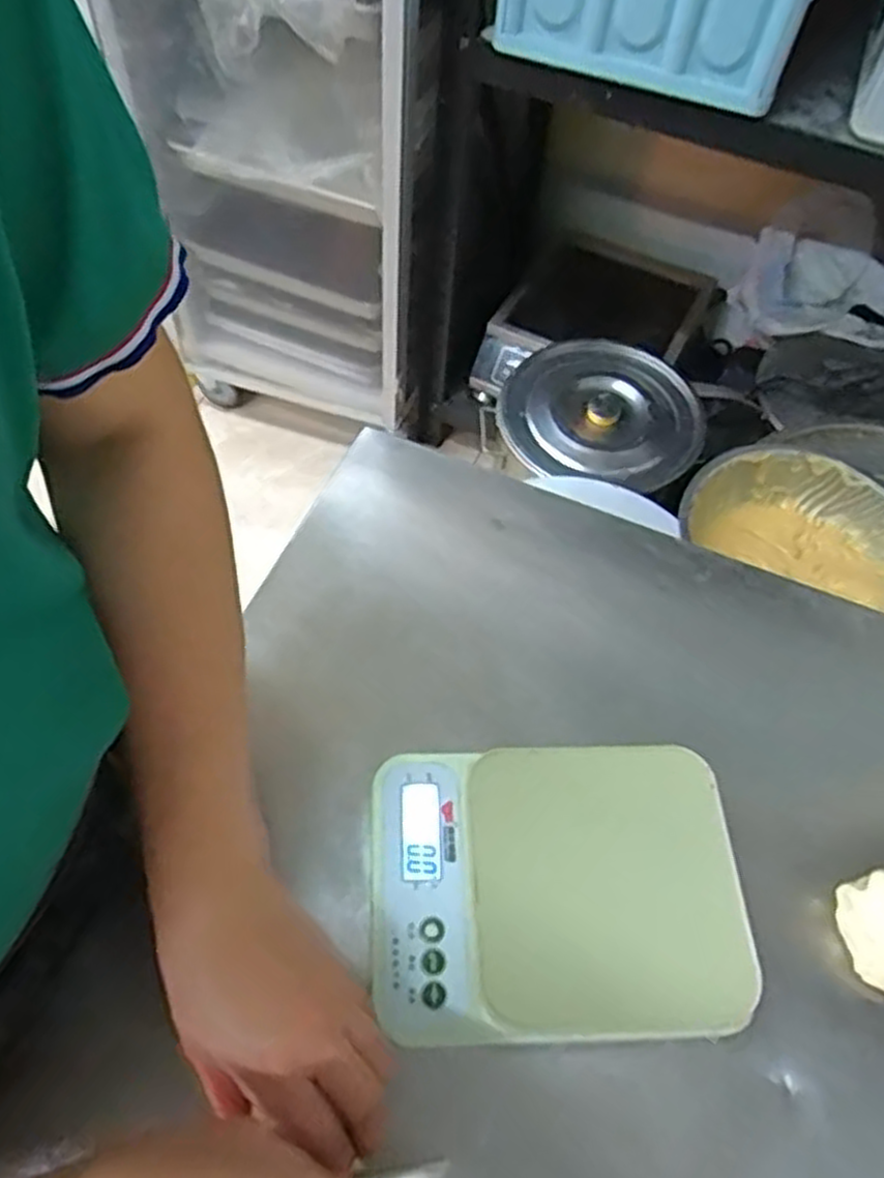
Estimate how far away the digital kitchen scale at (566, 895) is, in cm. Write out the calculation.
Edges: (370, 900), (745, 900)
True span ≈ 20.1 cm
Apparent span = 745 - 370 = 375 px
Focal length ≈ 800 px
Depth = focal length × true span / apparent span = 800 × 20.1 / 375 = 42.9 cm
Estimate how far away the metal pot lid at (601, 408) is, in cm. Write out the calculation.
Edges: (496, 417), (706, 417)
True span ≈ 33.6 cm
Apparent span = 706 - 496 = 210 px
Depth = focal length × true span / apparent span = 800 × 33.6 / 210 = 128.0 cm
